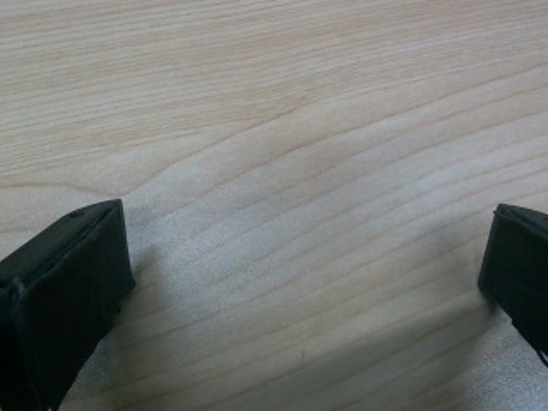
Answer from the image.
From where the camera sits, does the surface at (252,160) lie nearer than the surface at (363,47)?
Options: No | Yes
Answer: Yes
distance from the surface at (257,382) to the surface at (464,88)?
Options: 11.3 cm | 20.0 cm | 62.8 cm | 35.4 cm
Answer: 11.3 cm
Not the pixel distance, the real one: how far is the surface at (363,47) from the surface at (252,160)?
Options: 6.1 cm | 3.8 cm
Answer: 6.1 cm
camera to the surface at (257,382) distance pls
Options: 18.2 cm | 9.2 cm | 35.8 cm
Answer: 9.2 cm
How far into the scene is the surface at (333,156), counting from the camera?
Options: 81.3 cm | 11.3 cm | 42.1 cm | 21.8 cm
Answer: 11.3 cm
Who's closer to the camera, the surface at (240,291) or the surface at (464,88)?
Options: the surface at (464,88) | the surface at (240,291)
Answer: the surface at (240,291)
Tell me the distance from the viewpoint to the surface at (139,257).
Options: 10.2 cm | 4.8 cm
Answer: 10.2 cm
